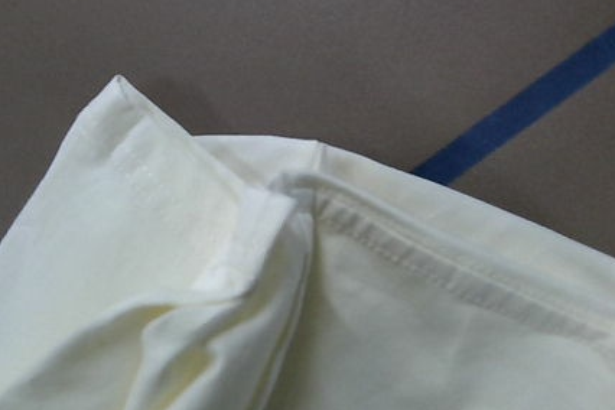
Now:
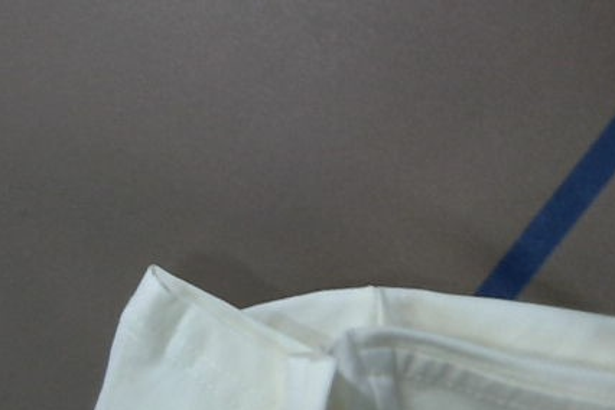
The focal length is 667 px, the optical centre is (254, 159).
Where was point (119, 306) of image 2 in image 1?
[79, 106]
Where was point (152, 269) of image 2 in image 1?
[118, 78]
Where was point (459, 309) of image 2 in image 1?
[391, 180]
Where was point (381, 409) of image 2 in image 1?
[292, 247]
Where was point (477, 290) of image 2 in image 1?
[414, 169]
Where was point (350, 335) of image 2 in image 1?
[284, 175]
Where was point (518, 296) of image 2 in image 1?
[449, 184]
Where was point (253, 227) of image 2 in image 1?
[223, 64]
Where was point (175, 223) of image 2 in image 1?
[152, 43]
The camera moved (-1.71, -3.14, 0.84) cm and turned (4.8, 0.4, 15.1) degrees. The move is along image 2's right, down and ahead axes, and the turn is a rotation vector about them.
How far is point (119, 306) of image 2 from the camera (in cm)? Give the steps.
Match in image 1: (79, 106)
Lens distortion: small
With the camera's turn undone = (79, 106) rotated by (-4.8, -0.4, -15.1) degrees = (74, 209)
Disparity in y = 209 − 306 = -97 px
Pixels from centre = 209 − 159 = 50 px
Depth = (focal length × move down − pixels from centre × move ahead) ÷ disparity = (667 × (-3.14) − 50 × 0.84) ÷ (-97) = (-2094.38 − 42) ÷ (-97) = -2136.38 ÷ (-97) = 22.0 cm
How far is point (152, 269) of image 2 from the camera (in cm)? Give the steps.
Match in image 1: (118, 78)
Lens distortion: small
With the camera's turn undone = (118, 78) rotated by (-4.8, -0.4, -15.1) degrees = (105, 172)
Disparity in y = 172 − 269 = -97 px
Pixels from centre = 172 − 159 = 13 px
Depth = (focal length × move down − pixels from centre × move ahead) ÷ disparity = (667 × (-3.14) − 13 × 0.84) ÷ (-97) = (-2094.38 − 10.92) ÷ (-97) = -2105.3 ÷ (-97) = 21.7 cm
